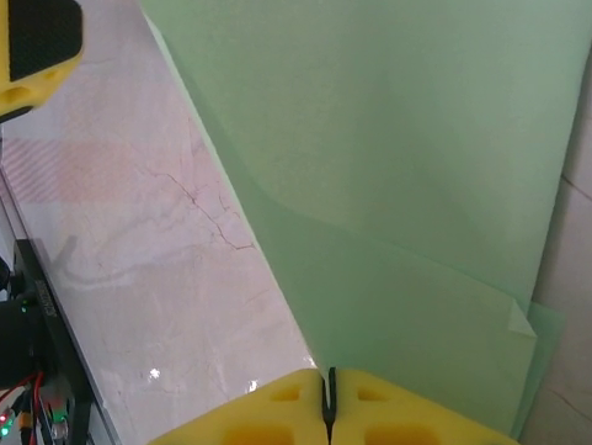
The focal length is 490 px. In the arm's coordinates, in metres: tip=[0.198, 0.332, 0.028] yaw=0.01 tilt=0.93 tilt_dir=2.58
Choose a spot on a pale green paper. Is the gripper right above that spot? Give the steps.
Pale green paper: at (382, 69)
Going straight down, the gripper lands at: (382, 377)
Offset right in the picture ≈ 0.001 m
Offset up in the picture ≈ 0.065 m
Picture right, in the arm's axes = (cos(yaw), sin(yaw)) = (cos(0.01), sin(0.01)) = (1.000, 0.010)
Picture up, in the arm's axes = (-sin(yaw), cos(yaw)) = (-0.010, 1.000)
Move = offset right × picture right + offset up × picture up = 0.001 × (1.000, 0.010) + 0.065 × (-0.010, 1.000) = (0.000, 0.065) m
Goal = tip + move = (0.198, 0.332) + (0.000, 0.065) = (0.198, 0.397) m
Distance to move = √(0.000² + 0.065²) = 0.065 m
Lined up (within 0.02 m)? 0.065 ≥ 0.02, so no
